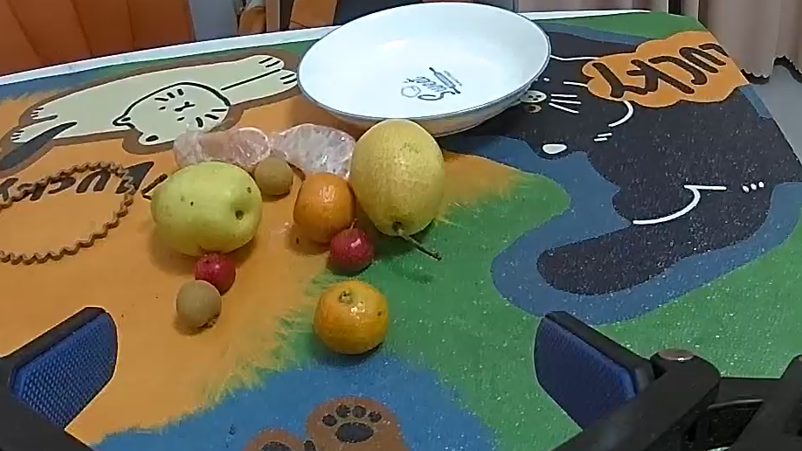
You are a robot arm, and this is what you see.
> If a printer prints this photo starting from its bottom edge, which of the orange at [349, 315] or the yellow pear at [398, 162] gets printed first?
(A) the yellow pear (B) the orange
B
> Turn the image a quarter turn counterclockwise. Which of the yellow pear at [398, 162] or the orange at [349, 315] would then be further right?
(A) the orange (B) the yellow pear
A
